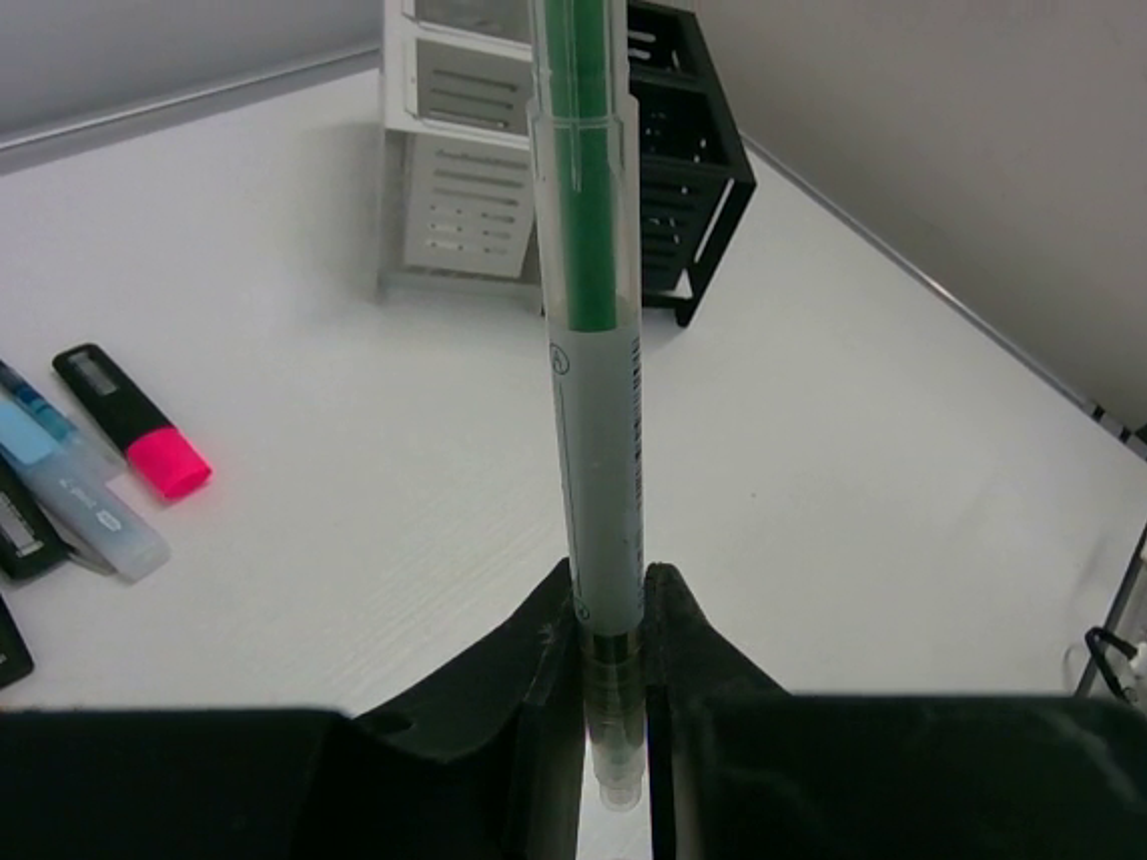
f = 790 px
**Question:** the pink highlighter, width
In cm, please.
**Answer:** 2.6

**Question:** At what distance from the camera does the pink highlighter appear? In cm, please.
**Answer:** 38.8

